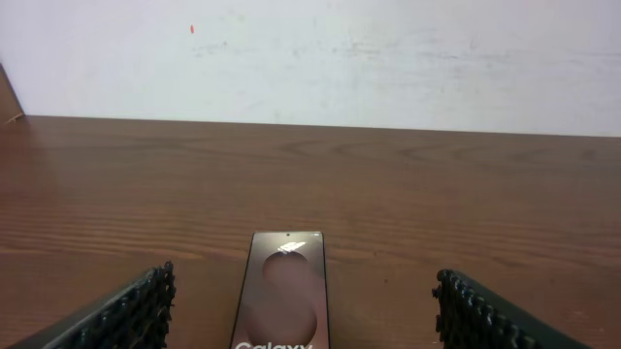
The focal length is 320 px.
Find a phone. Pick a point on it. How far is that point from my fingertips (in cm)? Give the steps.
Where the fingertips would meet: pixel (309, 286), depth ≈ 9.5 cm
Phone: pixel (281, 320), depth ≈ 26.0 cm
Forward = object depth − fingertip depth = 26.0 − 9.5 = 16.5 cm
Right of the fingertips ≈ -2.5 cm
Down from the fingertips ≈ 8.6 cm
Distance = √(forward² + right² + down²) = √(16.5² + (-2.5)² + 8.6²) = 18.8 cm
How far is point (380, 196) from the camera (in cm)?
42.5
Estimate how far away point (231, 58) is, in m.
0.55
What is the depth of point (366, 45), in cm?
54.0
